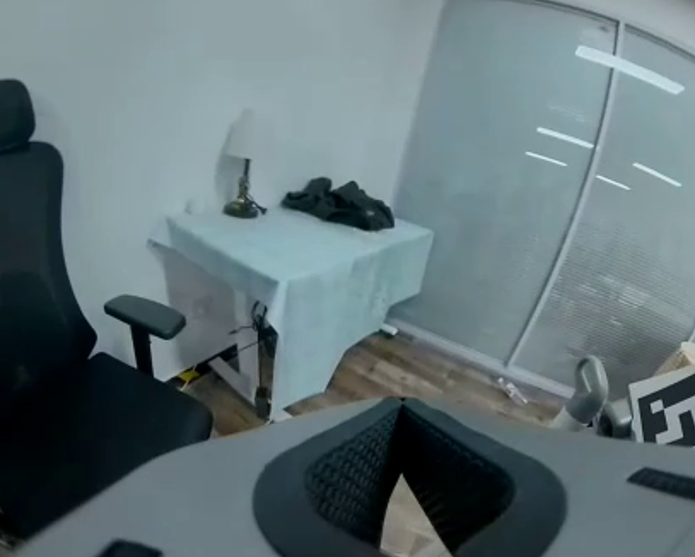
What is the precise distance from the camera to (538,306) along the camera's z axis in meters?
1.294

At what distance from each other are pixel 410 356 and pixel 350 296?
94.8 cm

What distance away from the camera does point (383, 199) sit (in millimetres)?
1633

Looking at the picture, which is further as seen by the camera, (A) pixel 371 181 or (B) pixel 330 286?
(A) pixel 371 181

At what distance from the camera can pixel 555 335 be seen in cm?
129.2

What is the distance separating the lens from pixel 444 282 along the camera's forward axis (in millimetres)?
1605

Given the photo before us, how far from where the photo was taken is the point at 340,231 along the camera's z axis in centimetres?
101.2

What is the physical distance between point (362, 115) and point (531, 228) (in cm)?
120.5

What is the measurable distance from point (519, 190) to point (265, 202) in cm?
134.1

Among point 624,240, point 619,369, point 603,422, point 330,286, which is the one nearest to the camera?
point 603,422

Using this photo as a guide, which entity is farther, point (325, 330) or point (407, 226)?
point (407, 226)

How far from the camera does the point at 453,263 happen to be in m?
1.541

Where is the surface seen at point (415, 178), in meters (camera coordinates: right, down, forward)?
(0.416, -0.634, 1.525)

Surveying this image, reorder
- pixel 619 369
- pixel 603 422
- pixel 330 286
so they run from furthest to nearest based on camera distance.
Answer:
pixel 619 369
pixel 330 286
pixel 603 422

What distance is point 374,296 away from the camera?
105.1cm

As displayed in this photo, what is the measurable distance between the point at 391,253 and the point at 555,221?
1.001 m

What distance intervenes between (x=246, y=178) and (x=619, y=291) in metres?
1.996

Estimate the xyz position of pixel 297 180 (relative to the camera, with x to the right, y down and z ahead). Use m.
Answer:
(-0.253, -0.481, 1.246)

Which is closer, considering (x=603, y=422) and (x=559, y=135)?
(x=603, y=422)

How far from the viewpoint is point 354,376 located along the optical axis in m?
1.369

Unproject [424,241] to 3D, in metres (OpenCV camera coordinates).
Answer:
(0.434, -0.211, 1.418)

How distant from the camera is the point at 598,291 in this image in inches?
42.75

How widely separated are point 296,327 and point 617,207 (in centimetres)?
168.1
